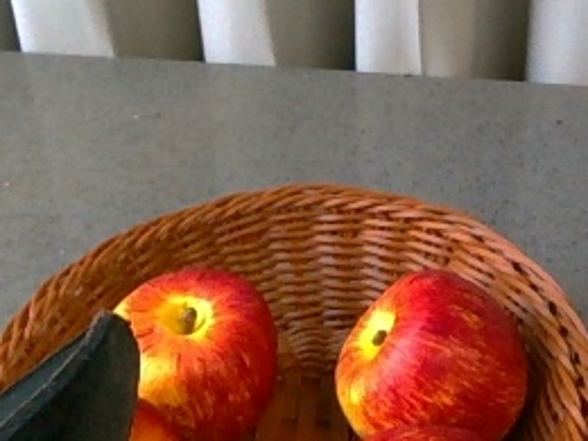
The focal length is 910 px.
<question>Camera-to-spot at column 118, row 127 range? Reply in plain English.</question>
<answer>65.0 cm or so.</answer>
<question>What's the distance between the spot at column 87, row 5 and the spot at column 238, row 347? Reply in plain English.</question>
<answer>Just about 43.1 cm.</answer>
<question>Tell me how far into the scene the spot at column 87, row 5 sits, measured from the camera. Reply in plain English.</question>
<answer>About 70.3 cm.</answer>
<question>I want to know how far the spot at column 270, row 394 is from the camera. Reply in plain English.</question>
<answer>That's 37.0 cm.</answer>
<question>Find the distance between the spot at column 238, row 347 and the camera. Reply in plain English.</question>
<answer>That's 35.4 cm.</answer>
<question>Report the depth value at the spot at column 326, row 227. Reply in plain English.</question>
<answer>Depth: 43.6 cm.</answer>
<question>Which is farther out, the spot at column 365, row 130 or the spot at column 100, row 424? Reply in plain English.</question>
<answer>The spot at column 365, row 130 is further away.</answer>
